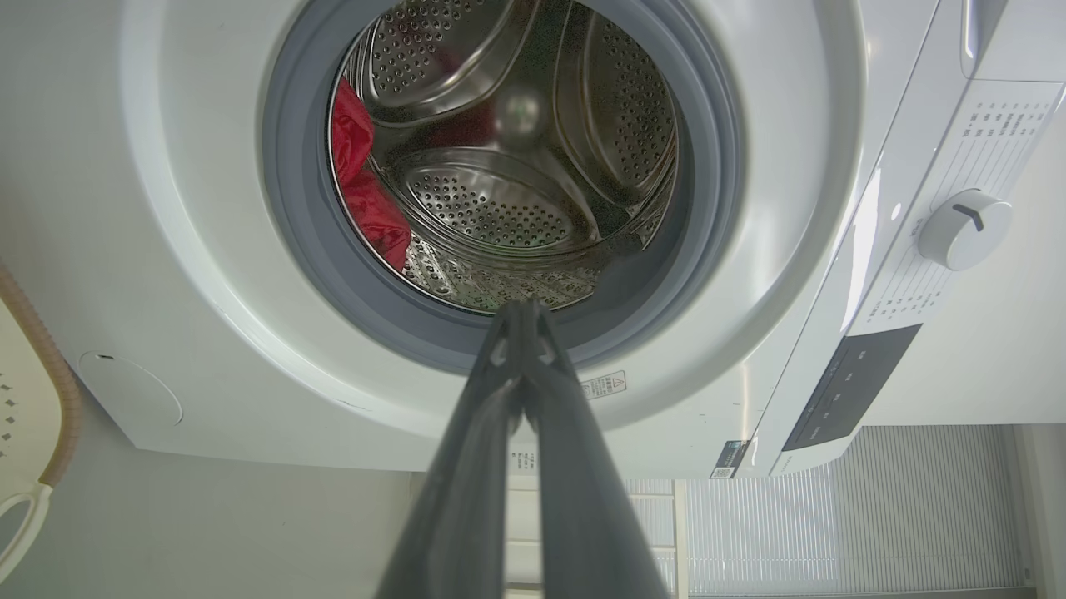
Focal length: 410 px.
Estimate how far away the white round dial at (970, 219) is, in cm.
26.8
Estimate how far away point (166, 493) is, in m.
0.546
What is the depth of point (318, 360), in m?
0.397
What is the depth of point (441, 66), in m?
0.601
